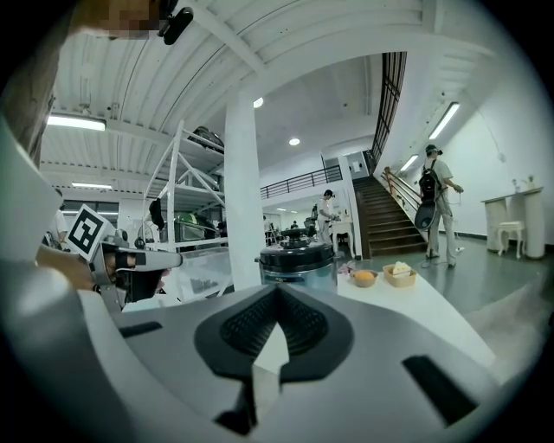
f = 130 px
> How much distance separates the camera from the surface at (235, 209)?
1029 mm
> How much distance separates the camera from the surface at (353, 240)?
2432 mm
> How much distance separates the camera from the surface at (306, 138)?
6302 mm
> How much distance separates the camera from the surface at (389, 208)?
2994 mm
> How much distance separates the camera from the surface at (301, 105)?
4351 mm
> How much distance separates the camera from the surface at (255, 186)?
1165 mm
